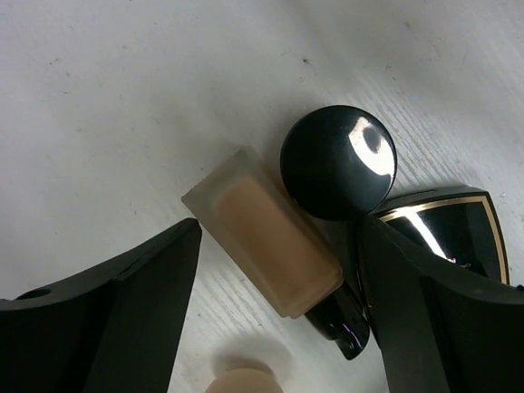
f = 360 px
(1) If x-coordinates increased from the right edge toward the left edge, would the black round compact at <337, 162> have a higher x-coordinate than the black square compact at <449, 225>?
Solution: Yes
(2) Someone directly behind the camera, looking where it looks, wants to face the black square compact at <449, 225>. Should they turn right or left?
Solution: Right
